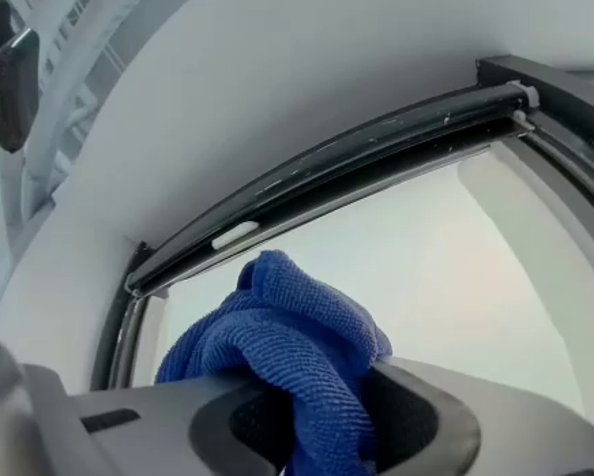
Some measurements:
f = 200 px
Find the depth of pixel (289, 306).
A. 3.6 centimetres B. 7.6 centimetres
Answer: B
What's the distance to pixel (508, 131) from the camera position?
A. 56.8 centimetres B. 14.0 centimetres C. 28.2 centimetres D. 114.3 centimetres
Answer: B
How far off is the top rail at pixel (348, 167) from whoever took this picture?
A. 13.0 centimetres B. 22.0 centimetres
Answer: B
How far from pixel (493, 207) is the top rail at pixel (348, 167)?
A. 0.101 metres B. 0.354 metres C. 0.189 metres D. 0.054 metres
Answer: C
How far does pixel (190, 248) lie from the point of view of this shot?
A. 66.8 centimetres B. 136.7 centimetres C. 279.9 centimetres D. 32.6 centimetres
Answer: D
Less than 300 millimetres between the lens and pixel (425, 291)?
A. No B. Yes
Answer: B
